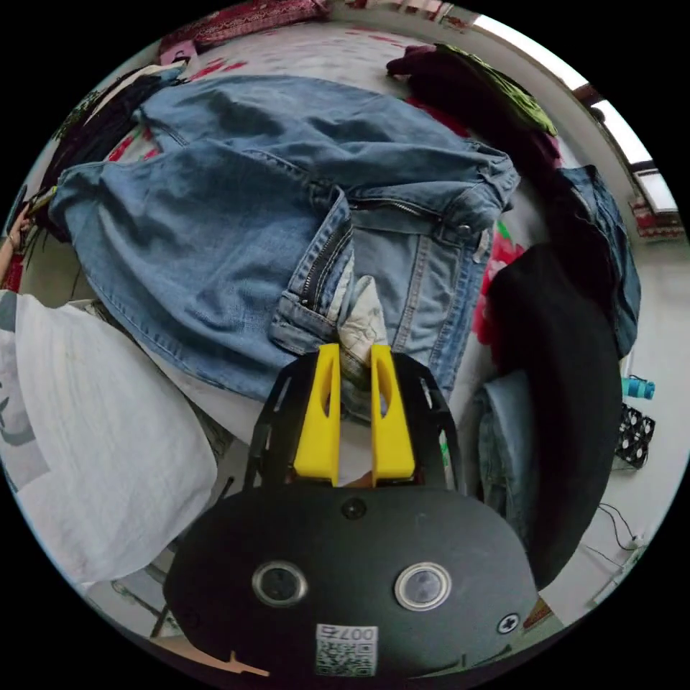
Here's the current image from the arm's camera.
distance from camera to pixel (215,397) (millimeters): 175
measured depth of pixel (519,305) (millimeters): 169
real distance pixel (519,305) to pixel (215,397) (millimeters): 334
